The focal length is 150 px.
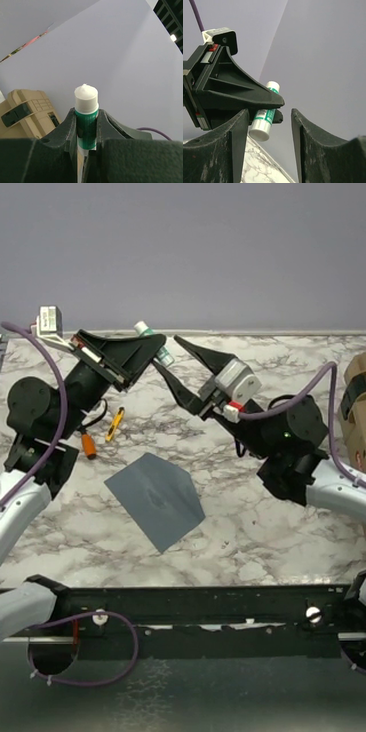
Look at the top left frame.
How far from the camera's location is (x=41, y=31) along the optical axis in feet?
2.787

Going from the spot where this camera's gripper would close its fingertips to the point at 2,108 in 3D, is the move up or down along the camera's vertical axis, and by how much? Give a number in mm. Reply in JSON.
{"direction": "down", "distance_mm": 45}

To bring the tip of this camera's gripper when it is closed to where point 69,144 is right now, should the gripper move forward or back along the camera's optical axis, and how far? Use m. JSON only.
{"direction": "back", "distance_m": 0.085}

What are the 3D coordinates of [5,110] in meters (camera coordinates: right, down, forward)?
(-0.336, 0.075, 0.586)

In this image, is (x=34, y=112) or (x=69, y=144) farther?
(x=34, y=112)

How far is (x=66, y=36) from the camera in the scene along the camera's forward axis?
0.849 meters

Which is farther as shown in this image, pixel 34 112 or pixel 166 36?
pixel 166 36

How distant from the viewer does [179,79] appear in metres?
0.763

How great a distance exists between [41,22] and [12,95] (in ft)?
1.395

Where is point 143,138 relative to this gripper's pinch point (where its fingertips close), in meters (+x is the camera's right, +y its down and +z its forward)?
(0.081, 0.050, 0.071)

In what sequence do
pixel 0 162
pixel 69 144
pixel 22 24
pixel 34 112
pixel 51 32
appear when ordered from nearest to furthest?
pixel 0 162
pixel 69 144
pixel 34 112
pixel 22 24
pixel 51 32

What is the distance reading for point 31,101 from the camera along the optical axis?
0.605 m

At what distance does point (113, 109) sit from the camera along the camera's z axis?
31.68 inches

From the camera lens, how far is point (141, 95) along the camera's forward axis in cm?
78.8

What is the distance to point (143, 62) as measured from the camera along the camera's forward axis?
790 millimetres

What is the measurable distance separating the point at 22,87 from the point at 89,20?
54.2 centimetres

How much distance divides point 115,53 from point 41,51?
419mm

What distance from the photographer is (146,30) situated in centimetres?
79.1

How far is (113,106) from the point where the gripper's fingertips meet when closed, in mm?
670

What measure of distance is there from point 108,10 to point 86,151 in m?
0.911

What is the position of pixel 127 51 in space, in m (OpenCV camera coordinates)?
(0.195, -0.217, 0.802)

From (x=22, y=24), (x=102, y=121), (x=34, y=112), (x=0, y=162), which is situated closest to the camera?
(x=0, y=162)

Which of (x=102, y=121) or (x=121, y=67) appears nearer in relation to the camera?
(x=102, y=121)

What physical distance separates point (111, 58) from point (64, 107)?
376mm

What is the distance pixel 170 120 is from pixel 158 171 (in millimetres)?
849

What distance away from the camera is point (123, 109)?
79.7 cm

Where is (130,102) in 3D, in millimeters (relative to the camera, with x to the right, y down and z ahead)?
(210, 58, 794)
